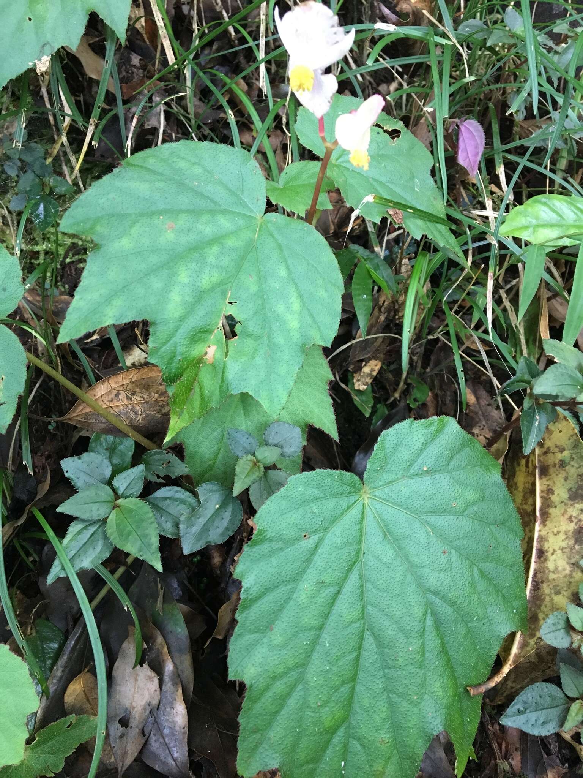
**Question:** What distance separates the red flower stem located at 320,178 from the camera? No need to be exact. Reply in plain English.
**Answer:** Roughly 31 centimetres.

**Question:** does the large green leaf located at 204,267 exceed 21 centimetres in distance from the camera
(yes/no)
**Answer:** yes

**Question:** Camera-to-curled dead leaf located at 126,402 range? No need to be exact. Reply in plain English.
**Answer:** Estimated at 40 centimetres.

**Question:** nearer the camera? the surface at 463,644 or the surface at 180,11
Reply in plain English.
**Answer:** Pretty sure it's the surface at 463,644.

